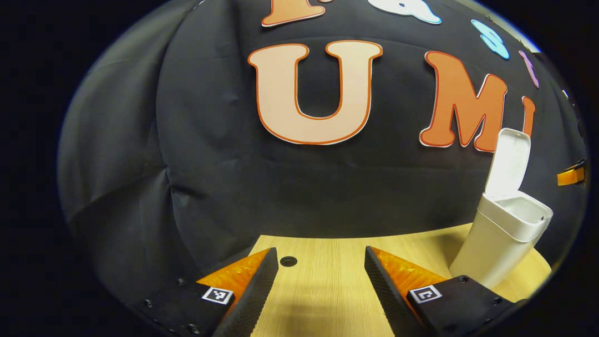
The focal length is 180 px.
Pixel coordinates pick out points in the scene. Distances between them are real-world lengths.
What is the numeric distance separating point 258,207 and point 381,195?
365mm

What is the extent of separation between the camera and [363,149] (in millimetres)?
398

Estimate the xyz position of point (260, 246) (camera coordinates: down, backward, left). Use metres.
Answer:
(0.309, -0.563, 0.144)

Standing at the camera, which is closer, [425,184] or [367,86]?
[367,86]

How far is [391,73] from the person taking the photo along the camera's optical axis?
1.009 feet

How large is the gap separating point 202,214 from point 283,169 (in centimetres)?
28.0

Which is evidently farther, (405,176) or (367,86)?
(405,176)

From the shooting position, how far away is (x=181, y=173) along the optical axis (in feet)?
1.29

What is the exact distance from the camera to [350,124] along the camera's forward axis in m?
0.37

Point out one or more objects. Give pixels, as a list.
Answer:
- wooden desk (325, 314)

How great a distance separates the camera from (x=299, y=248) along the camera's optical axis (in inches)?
21.65

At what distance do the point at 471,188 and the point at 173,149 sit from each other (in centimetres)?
91.4

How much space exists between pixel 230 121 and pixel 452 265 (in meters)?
0.80

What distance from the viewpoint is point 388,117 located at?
0.35 meters

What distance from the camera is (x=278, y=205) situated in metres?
0.51

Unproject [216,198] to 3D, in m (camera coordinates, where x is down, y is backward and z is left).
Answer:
(0.093, -0.453, 0.236)

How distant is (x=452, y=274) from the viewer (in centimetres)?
28.9

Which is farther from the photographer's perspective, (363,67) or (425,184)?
(425,184)
